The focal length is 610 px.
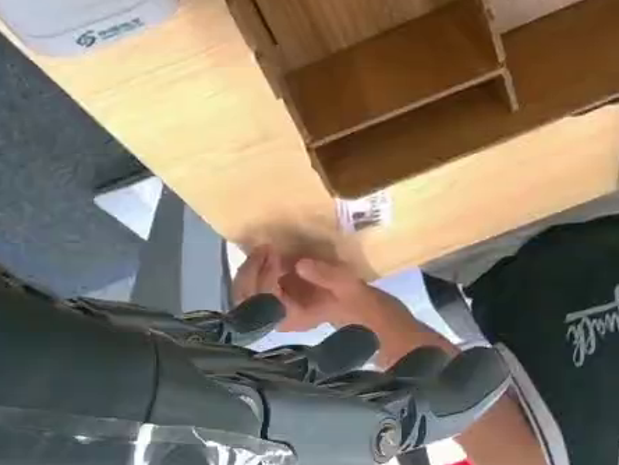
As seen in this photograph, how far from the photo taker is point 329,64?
12.38 inches

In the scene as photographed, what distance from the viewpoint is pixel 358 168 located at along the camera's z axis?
311 millimetres

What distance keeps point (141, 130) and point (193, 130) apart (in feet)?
0.119

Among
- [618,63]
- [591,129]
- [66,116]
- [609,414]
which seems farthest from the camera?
[66,116]

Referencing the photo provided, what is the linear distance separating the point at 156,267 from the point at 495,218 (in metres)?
1.022

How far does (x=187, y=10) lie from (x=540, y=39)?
0.671ft

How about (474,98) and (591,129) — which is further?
(591,129)

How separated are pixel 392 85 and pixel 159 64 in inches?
6.90

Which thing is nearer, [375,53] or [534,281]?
[375,53]

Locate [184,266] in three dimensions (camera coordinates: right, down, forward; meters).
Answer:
(-0.297, 0.079, 1.483)

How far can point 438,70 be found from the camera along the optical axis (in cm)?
28.5

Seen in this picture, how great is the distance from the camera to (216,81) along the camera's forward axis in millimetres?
415

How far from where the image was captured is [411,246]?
0.660 meters

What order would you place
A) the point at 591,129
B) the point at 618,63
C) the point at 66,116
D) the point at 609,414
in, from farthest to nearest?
the point at 66,116, the point at 609,414, the point at 591,129, the point at 618,63

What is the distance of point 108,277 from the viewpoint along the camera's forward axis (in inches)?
80.66

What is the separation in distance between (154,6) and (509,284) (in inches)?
30.60

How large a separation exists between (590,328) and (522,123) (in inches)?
27.50

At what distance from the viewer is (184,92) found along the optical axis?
0.417 m

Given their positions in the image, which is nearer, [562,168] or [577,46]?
[577,46]

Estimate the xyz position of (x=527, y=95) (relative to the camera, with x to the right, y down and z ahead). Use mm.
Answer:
(109, -68, 290)

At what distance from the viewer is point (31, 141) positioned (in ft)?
4.697

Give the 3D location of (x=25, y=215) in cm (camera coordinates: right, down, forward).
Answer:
(-77.2, -4.8, 170.1)

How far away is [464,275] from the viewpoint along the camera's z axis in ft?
3.251
